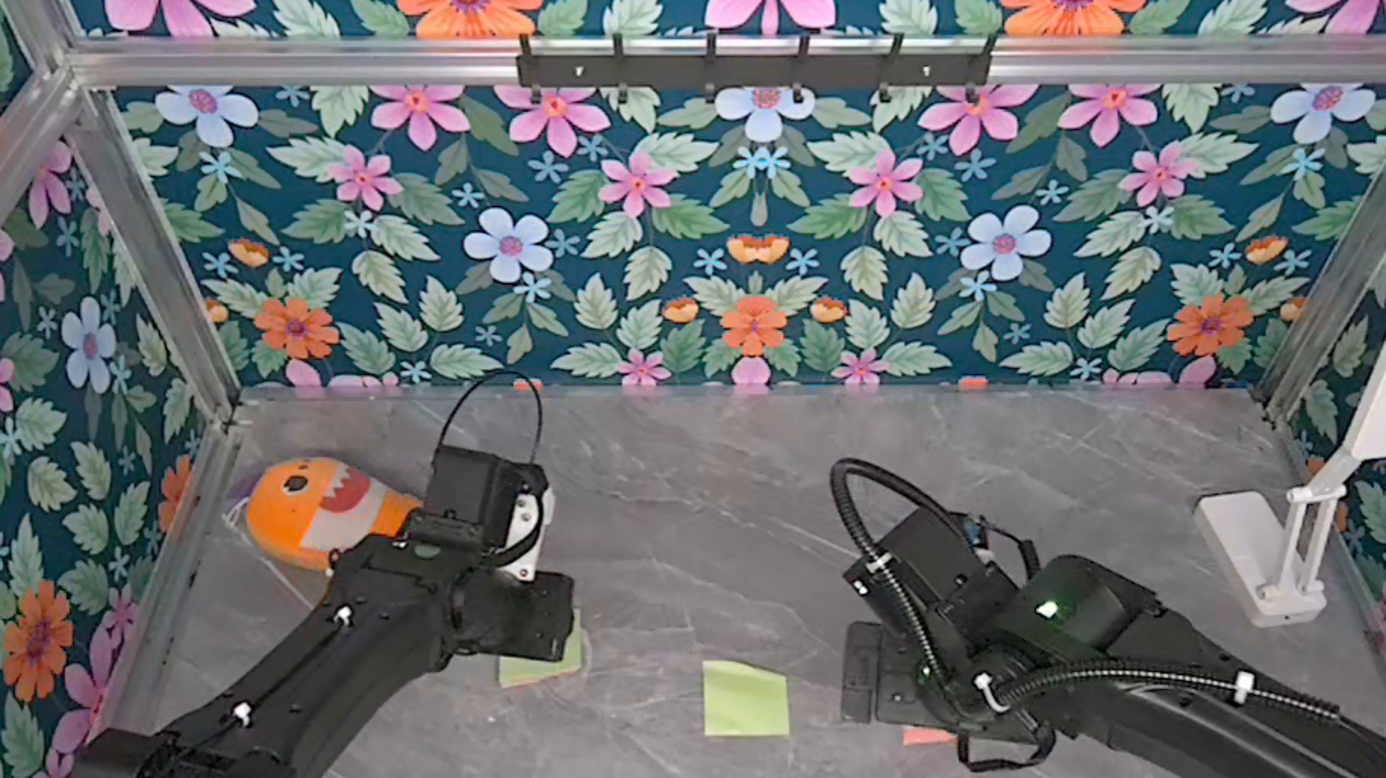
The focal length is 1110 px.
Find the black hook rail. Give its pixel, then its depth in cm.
(546, 62), 93.5 cm
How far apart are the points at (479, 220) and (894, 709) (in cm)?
65.2
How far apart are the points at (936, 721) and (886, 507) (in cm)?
43.6
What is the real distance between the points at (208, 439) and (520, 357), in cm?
36.6
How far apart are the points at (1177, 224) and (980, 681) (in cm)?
73.8
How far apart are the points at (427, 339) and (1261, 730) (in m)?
0.940
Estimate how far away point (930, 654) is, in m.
0.619
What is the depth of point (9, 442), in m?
0.916
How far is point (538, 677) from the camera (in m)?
1.002
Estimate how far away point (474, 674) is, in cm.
100.6
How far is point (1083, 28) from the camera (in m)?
0.946
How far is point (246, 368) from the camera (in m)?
1.244
